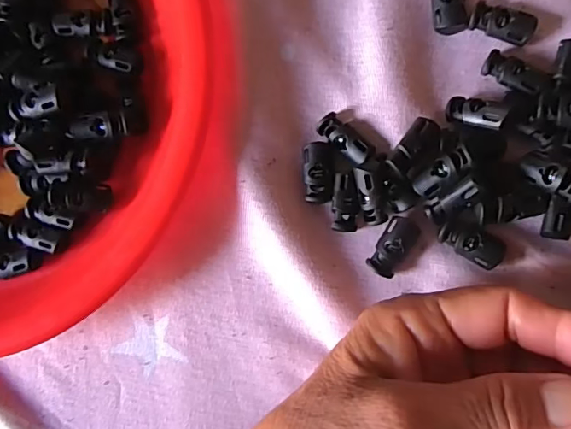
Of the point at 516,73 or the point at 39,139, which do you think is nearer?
the point at 516,73

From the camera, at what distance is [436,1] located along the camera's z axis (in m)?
0.216

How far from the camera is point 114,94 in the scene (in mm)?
243

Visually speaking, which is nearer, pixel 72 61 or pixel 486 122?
pixel 486 122

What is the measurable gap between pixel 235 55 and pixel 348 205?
8.6 cm

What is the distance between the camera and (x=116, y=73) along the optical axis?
0.240 meters

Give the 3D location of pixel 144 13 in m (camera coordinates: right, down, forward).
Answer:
(-0.070, -0.100, 0.244)

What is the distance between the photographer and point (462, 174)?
0.198 metres

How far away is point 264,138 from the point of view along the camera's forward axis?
8.83 inches

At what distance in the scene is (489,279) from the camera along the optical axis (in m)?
0.210

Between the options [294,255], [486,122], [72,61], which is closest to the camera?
[486,122]

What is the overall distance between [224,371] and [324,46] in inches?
6.31

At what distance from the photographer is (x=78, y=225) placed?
0.781ft

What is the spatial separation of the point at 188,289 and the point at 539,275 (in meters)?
0.159

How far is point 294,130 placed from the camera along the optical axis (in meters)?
0.227

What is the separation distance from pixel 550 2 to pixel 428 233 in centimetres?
11.5

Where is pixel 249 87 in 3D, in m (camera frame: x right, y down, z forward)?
(-0.016, -0.058, 0.224)

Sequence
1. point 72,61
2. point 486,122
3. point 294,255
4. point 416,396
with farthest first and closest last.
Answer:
point 72,61 → point 294,255 → point 486,122 → point 416,396

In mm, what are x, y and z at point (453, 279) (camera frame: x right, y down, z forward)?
(74, 29, 212)

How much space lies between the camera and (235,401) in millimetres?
228

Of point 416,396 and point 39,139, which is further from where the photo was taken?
point 39,139

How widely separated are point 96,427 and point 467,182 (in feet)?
0.679

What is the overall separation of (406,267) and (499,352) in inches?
2.06
